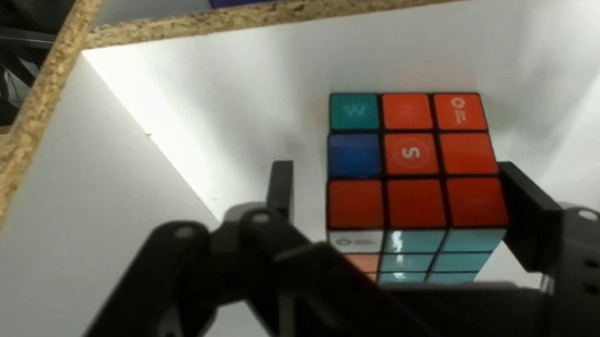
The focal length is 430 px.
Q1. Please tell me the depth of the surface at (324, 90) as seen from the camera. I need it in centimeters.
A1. Maybe 16.7 centimeters.

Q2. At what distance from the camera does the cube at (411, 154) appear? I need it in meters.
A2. It's roughly 0.150 meters from the lens.

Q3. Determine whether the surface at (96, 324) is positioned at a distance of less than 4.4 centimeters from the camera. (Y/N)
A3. N.

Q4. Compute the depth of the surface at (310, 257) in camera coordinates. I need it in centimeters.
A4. Looks like 9.3 centimeters.

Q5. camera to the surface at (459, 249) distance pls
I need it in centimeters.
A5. Around 14.4 centimeters.

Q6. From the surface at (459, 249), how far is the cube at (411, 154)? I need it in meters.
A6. Somewhere around 0.036 meters.

